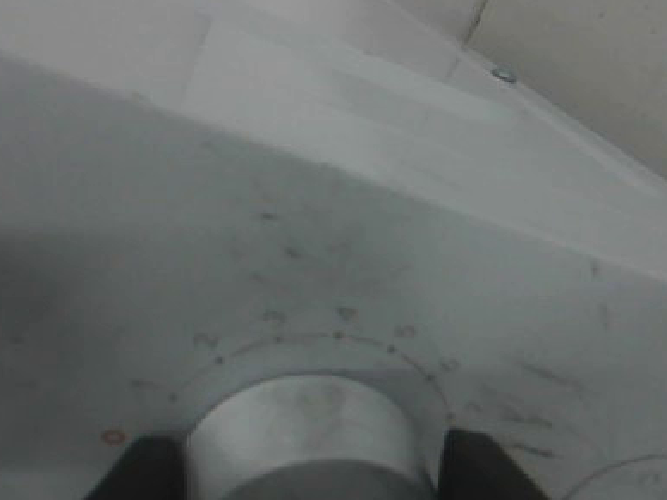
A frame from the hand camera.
1. Could you check which is nearer to the camera, point (14, 59) or point (298, 387)?
Point (14, 59).
2. Figure out whether point (660, 251) or point (260, 371) is nearer the camera.
Point (260, 371).
3. Give the depth of point (248, 57) relative to the camera.
0.143 metres.
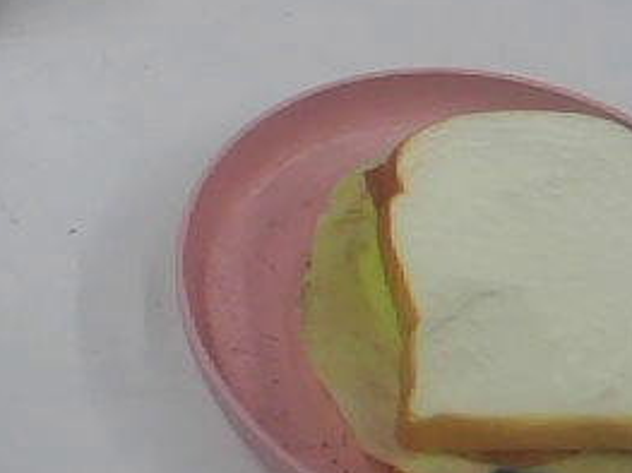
4. Figure out whether point (32, 133) or point (380, 442) is nearer the camera.
Point (380, 442).
5. Give the depth of point (438, 18) relative to the camera.
0.562 metres.
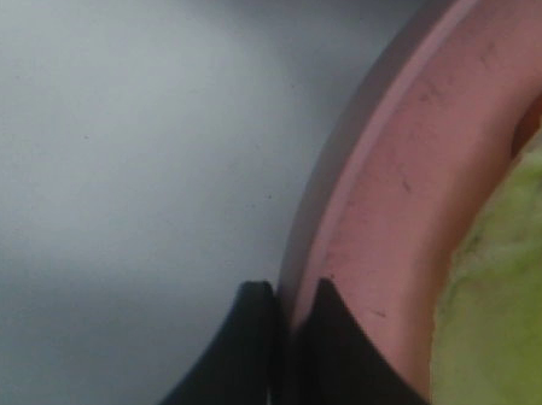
6. Figure out whether point (520, 169) or point (199, 82) is nearer the camera.
Point (520, 169).
7. Give the depth of point (331, 399) relative to the camera.
0.079 metres.
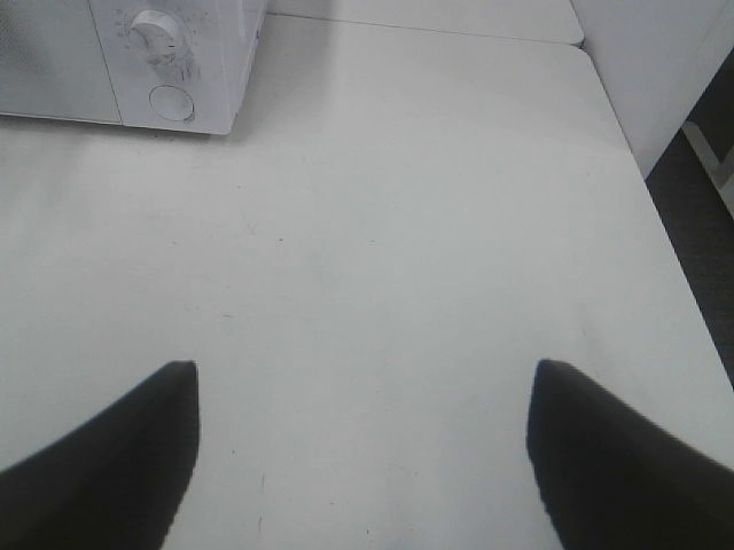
8. Figure out whether point (309, 468) or point (28, 125) is nearer the camera.
Point (309, 468).
9. Give the depth of point (382, 125) relative to the camera.
0.565 metres.
